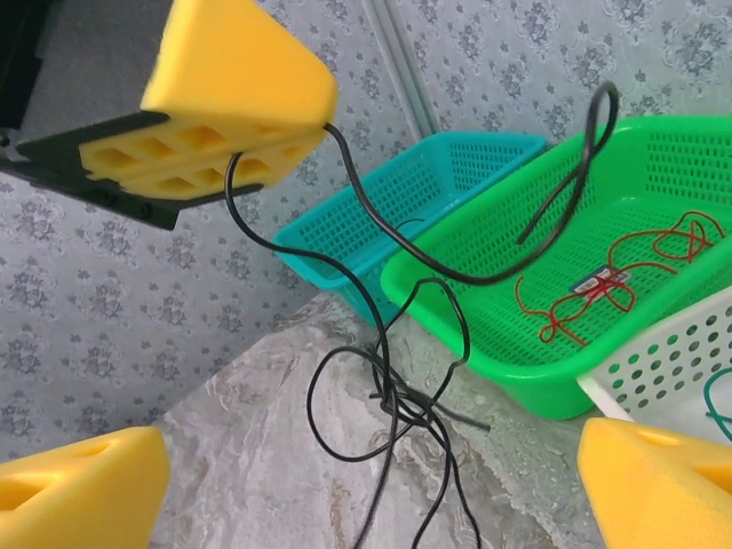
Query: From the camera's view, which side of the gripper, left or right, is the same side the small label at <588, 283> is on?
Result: right
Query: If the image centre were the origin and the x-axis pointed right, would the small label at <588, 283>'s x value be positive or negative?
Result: positive
